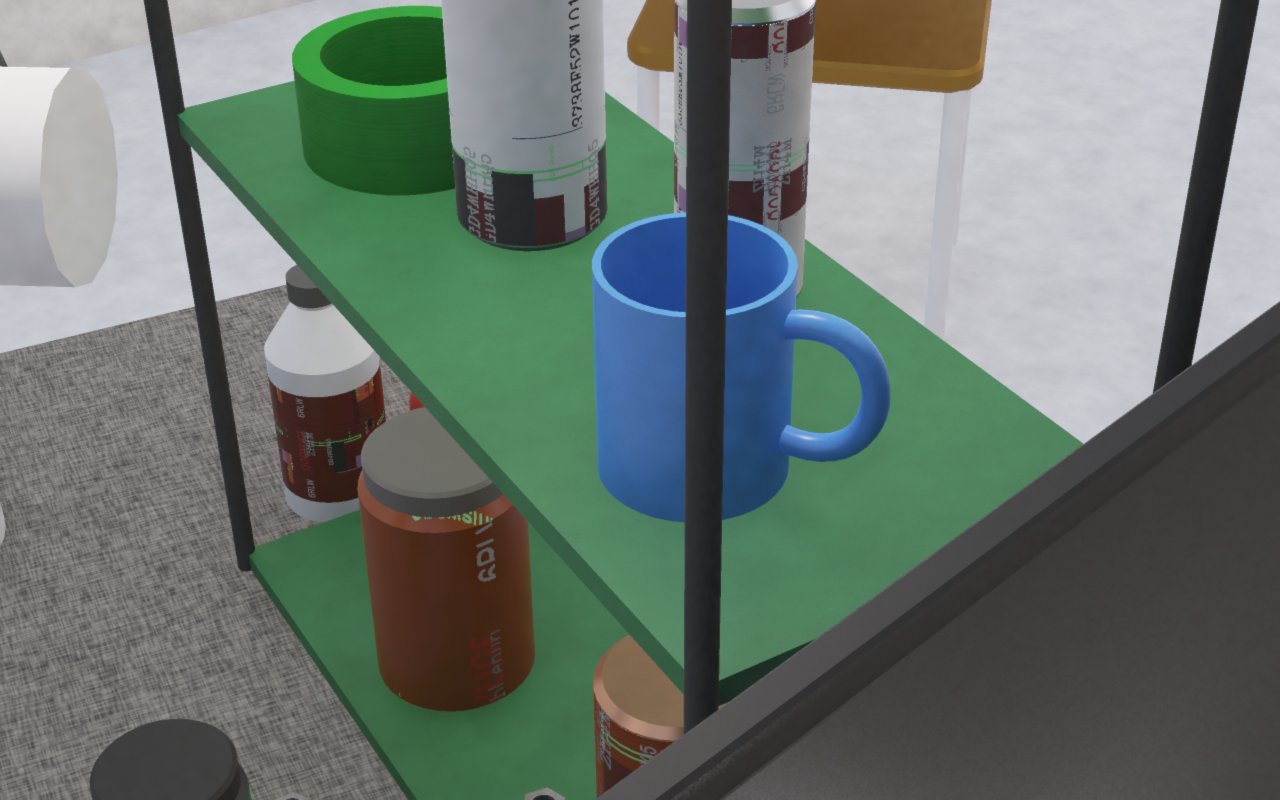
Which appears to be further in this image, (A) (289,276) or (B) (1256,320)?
(A) (289,276)

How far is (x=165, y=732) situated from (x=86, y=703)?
0.610ft

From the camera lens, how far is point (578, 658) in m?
1.018

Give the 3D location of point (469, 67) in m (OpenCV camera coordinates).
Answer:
(-0.069, -0.135, 0.777)

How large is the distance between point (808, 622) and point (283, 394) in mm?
536

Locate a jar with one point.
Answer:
[443,569]

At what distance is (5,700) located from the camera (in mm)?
1011

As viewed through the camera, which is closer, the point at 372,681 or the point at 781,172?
the point at 781,172

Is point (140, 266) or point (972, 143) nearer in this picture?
point (140, 266)

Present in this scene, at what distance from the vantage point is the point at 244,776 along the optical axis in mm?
847

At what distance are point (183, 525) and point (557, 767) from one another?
310 mm

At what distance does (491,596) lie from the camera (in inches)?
37.16

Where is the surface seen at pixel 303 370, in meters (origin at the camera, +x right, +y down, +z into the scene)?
(-0.188, -0.016, 1.073)

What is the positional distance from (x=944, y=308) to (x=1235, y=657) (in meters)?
2.065

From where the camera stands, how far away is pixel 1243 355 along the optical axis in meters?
0.379

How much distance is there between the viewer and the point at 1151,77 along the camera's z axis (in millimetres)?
3329

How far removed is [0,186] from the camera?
0.713 m

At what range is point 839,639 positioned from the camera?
31.2 cm
